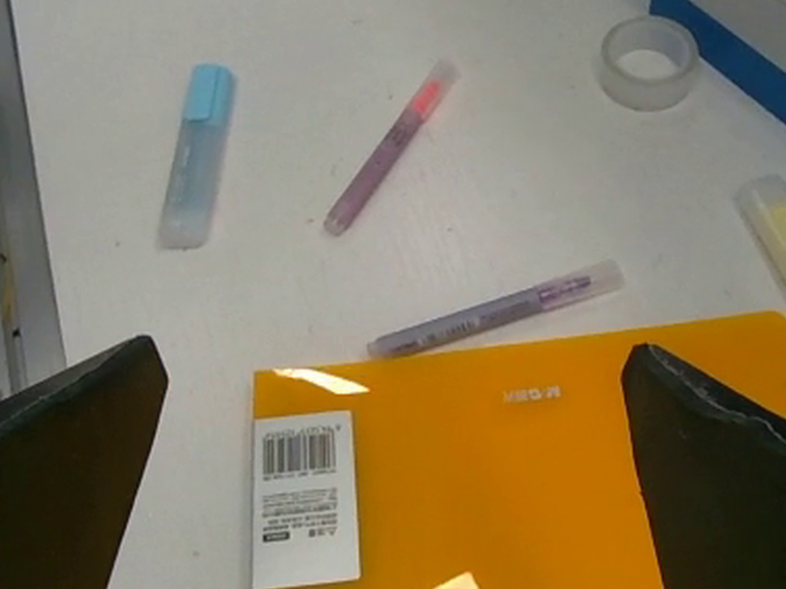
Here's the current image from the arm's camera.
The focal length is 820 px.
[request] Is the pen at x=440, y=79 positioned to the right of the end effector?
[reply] yes
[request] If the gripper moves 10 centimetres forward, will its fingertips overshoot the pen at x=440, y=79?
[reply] no
